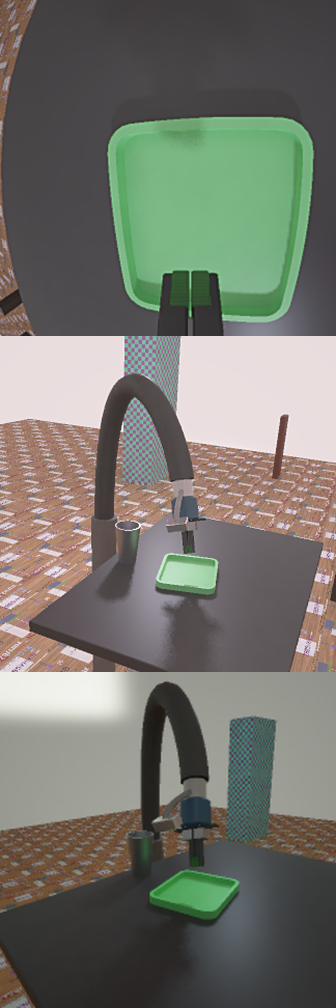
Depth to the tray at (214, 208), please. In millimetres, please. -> The tray at (214, 208) sits about 160mm away.
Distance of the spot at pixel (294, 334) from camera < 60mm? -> no
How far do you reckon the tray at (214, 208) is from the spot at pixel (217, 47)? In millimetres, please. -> 130mm or so.
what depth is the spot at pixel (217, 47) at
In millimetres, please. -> I'd say 150mm.
